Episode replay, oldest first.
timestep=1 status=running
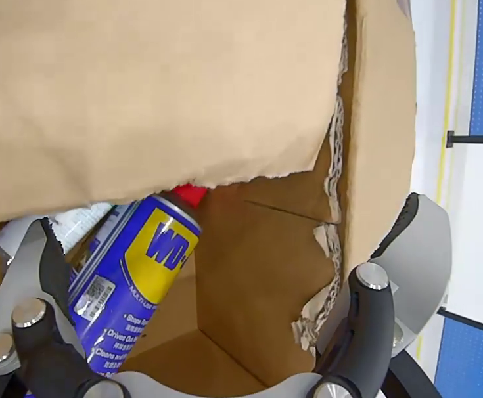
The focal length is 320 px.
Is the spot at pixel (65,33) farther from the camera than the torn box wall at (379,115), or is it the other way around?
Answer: torn box wall at (379,115)
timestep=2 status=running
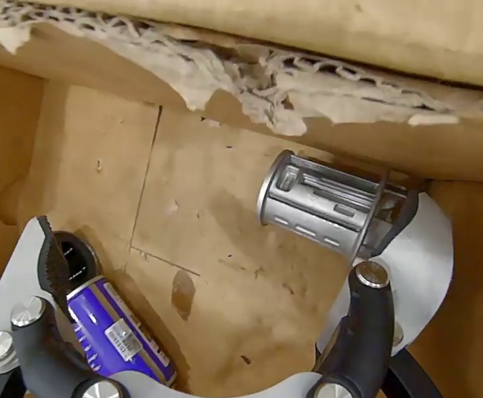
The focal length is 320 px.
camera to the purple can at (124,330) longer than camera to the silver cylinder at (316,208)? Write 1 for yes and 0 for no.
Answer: 1
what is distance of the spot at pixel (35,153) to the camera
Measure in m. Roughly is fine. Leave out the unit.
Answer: 0.26
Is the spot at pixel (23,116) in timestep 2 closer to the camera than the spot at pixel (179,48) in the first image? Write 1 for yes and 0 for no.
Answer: 0
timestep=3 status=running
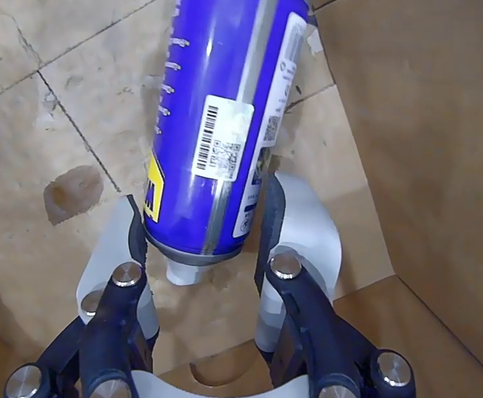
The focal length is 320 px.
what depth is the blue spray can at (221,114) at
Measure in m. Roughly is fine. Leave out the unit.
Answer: 0.10
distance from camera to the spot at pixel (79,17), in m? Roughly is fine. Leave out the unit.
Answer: 0.12
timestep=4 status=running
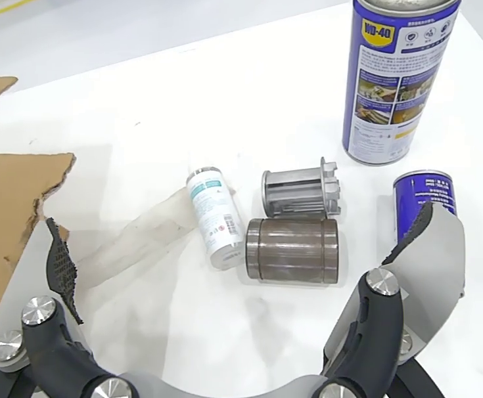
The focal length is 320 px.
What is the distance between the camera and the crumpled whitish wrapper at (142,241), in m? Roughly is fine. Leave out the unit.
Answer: 0.33
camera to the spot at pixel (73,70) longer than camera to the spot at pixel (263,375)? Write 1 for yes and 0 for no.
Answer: 1
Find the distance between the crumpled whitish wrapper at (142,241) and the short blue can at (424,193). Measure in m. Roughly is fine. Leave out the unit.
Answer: 0.27
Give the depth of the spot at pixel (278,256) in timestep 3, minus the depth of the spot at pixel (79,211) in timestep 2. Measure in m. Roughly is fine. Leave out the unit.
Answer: -0.17
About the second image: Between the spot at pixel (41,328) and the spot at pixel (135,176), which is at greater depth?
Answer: spot at pixel (135,176)
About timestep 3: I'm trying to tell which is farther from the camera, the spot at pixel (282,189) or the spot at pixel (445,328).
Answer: spot at pixel (445,328)
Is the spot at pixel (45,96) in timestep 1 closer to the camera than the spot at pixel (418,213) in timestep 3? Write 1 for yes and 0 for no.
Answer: 1
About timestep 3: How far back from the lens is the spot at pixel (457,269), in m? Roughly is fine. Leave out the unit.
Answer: 0.11
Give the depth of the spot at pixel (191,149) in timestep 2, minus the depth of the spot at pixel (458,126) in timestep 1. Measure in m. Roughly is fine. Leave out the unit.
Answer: -2.20
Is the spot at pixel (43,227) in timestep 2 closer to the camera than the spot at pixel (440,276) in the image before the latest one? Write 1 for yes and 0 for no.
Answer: 1
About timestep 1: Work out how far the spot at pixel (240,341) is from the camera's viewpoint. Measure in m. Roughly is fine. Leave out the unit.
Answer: 0.27
